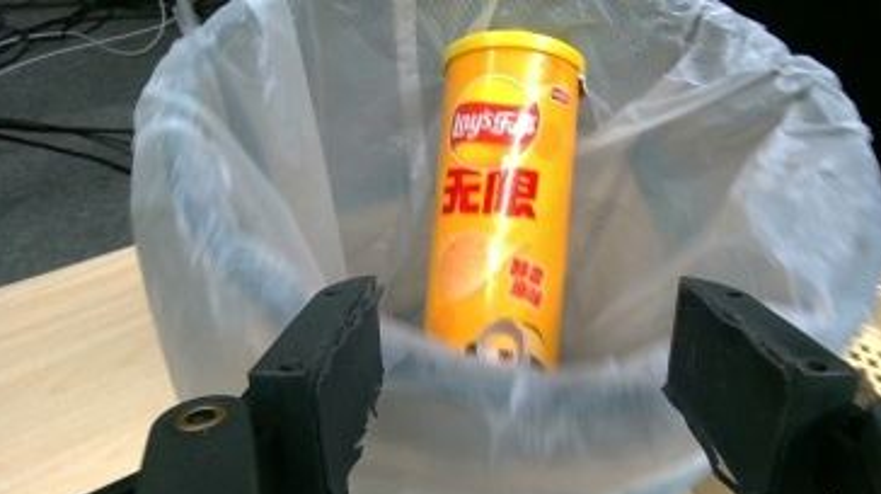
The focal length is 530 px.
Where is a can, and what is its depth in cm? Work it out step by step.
Location: (504, 194)
Edges: (438, 190), (569, 201)
Span in pixels = √((569 - 438)² + (201 - 190)²) = 131 px
Actual span ≈ 6.0 cm
Depth = focal length · actual span / span in pixels = 530 · 6.0 / 131 = 24.3 cm
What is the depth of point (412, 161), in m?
0.296
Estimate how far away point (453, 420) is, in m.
0.134
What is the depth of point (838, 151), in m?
0.186
